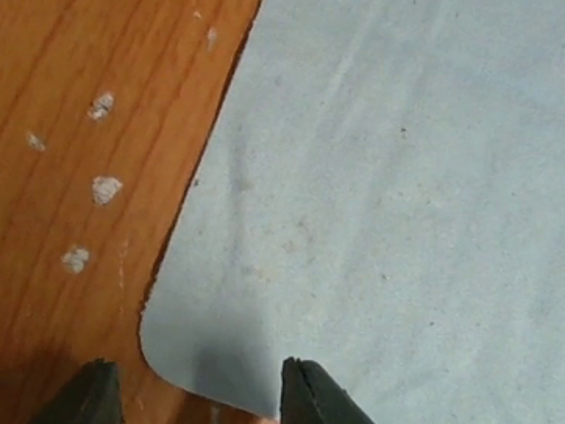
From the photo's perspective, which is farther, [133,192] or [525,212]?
[525,212]

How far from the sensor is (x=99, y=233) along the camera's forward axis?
0.096 m

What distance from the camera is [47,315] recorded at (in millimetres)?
94

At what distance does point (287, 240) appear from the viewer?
108 millimetres

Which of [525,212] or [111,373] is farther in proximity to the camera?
[525,212]

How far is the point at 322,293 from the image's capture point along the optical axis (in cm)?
11.0

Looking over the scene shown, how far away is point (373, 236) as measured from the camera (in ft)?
0.372

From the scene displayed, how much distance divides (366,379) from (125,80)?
0.067m

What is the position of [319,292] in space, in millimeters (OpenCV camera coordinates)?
(6, 14, 110)

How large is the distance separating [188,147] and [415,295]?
0.049 m

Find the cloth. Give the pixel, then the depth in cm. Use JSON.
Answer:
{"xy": [447, 113], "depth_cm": 11.9}

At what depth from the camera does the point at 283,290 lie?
0.107m

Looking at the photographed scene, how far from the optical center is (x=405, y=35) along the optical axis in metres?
0.116

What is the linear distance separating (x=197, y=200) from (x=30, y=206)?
0.089ft

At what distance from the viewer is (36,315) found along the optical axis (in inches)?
3.66

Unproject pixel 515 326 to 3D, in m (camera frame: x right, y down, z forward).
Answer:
(0.043, 0.021, 0.122)

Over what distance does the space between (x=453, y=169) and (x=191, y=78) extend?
2.04 inches
